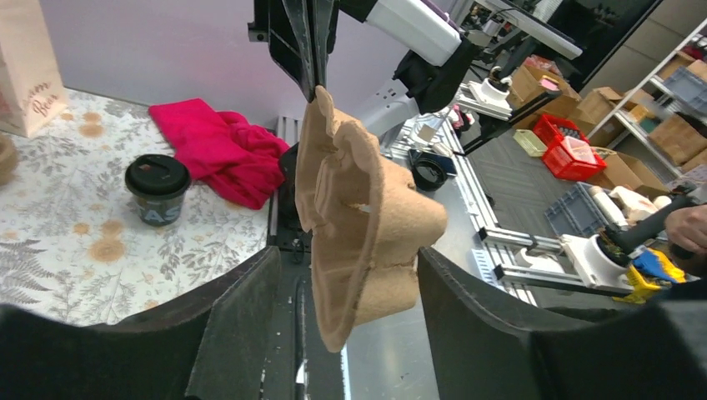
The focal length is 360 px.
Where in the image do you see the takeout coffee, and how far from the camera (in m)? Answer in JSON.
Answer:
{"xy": [157, 187], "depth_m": 0.518}

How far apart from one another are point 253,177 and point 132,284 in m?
0.277

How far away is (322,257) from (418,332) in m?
0.507

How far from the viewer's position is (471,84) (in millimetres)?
1434

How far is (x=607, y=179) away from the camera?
132.31 inches

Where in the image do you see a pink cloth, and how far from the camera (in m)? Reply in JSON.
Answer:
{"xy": [220, 154], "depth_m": 0.690}

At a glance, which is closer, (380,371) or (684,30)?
(380,371)

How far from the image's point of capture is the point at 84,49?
747 millimetres

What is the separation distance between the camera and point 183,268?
1.844 feet

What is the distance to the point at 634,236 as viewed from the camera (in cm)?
87.8

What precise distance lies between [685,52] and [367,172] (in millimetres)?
4415

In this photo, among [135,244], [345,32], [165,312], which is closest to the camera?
[165,312]

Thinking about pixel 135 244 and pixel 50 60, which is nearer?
pixel 135 244

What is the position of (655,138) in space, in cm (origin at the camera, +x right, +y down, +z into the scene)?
(286.0, -62.0, 337.3)

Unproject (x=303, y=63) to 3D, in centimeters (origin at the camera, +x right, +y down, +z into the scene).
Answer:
(-4.0, -10.9, 27.8)

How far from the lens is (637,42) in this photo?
4232 millimetres

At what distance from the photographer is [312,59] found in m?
0.277

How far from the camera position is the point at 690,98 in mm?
2975

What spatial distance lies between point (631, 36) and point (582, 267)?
4.778 m
